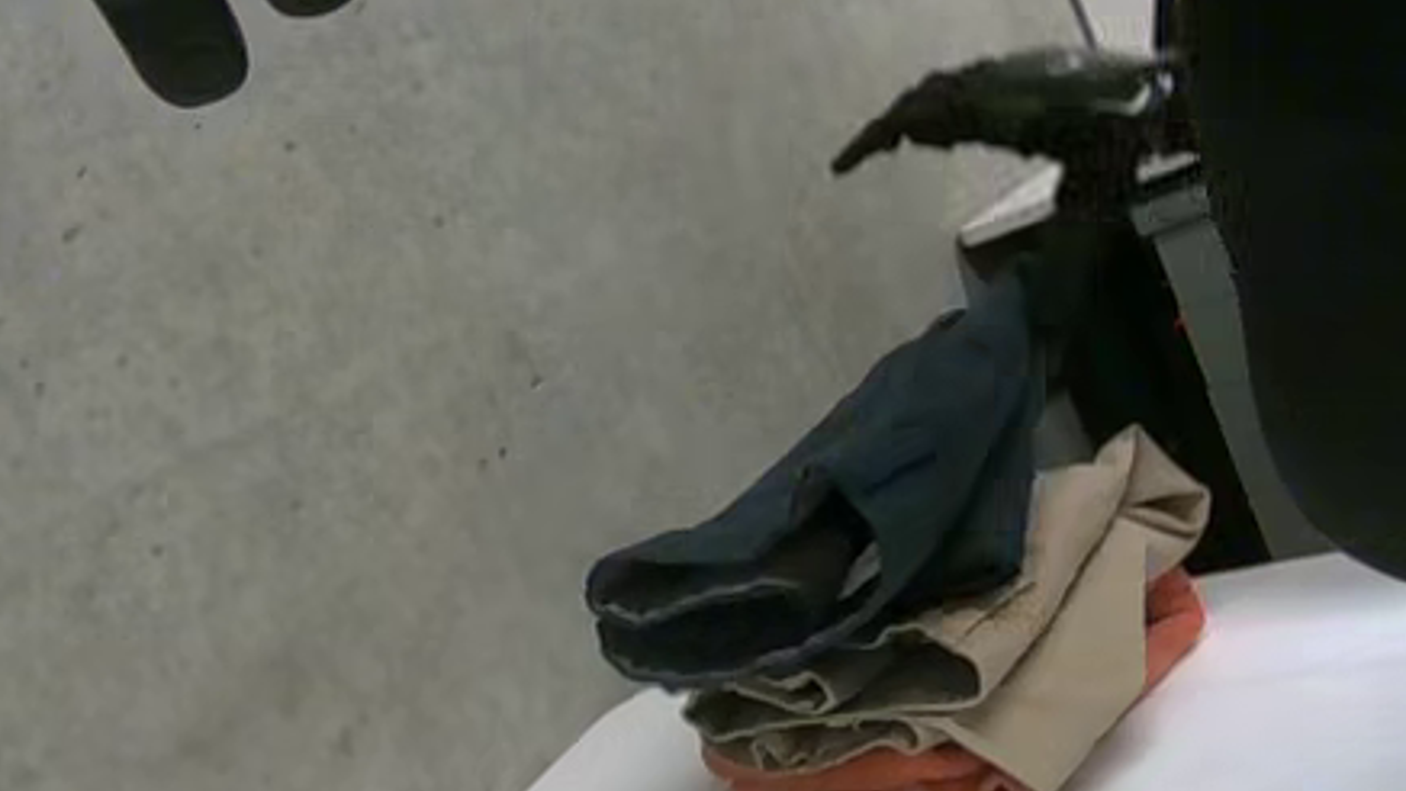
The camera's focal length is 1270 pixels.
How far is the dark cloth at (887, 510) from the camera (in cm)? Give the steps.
True size ≈ 23.0 cm
Endpoints: (652, 680), (1041, 401)
Apparent size = sqrt((1041 - 652)^2 + (680 - 401)^2) = 479 px
Distance from the camera = focal length * true size / apparent size = 1270 * 23.0 / 479 = 61.0 cm
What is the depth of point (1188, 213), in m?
1.58
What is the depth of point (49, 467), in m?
0.67
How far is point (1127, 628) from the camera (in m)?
0.58
